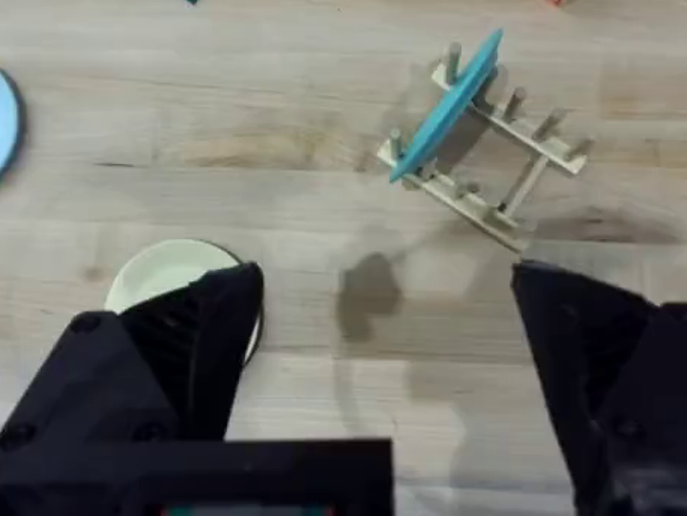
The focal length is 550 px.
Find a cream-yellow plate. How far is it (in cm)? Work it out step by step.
Location: (175, 261)
Opposite edges: (110, 289), (215, 247)
Size in pixels = sqrt((215 - 110)**2 + (289 - 247)**2) = 113 px
True size ~ 8.4 cm
Distance = focal length * true size / size in pixels = 550 * 8.4 / 113 = 40.9 cm
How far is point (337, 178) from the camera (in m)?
0.411
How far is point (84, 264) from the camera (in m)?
0.416
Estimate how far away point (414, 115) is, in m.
0.412
